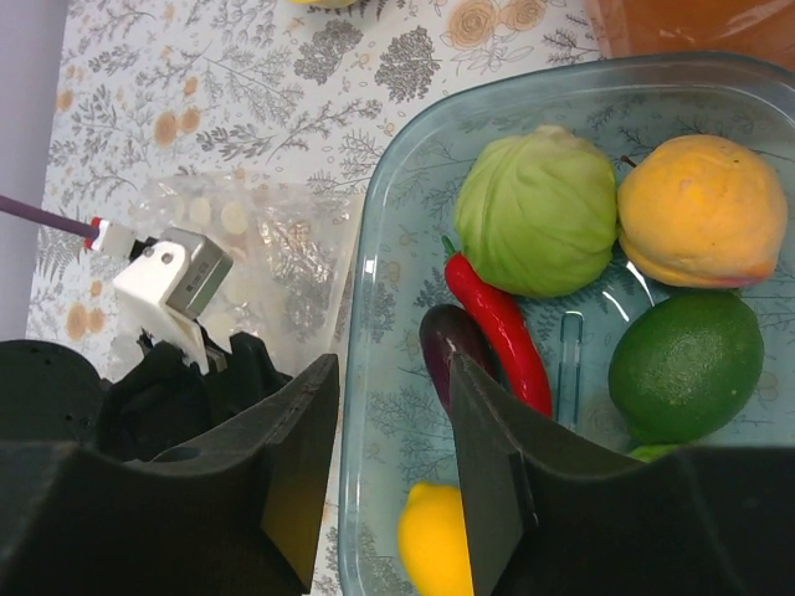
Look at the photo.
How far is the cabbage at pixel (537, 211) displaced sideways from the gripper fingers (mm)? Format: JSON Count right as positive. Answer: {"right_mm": 74}
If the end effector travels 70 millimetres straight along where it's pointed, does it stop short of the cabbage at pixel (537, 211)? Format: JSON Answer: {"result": true}
